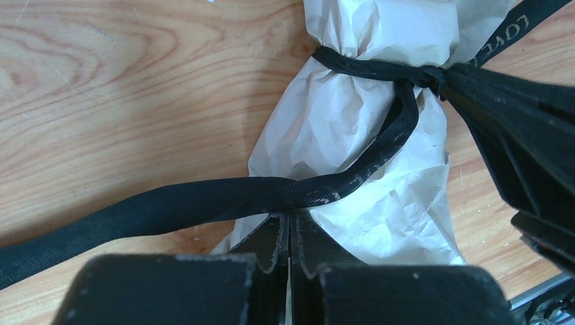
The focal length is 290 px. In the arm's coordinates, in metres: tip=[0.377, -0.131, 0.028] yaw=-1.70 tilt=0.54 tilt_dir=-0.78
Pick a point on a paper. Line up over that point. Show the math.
Paper: pixel (388, 223)
Spot straight below the gripper: (278, 181)
Offset right in the picture ~ 0.054 m
Offset up in the picture ~ -0.019 m
Picture right, in the arm's axes = (cos(yaw), sin(yaw)) = (cos(-1.70), sin(-1.70)) = (-0.129, -0.992)
Picture up, in the arm's axes = (-sin(yaw), cos(yaw)) = (0.992, -0.129)
Move = offset right * picture right + offset up * picture up = 0.054 * (-0.129, -0.992) + (-0.019) * (0.992, -0.129) = (-0.026, -0.051) m
New position = tip + move = (0.377, -0.131) + (-0.026, -0.051) = (0.351, -0.182) m
Distance to move = sqrt((-0.026)**2 + (-0.051)**2) = 0.057 m
Lined up already (within 0.02 m)? 0.057 >= 0.02, so no
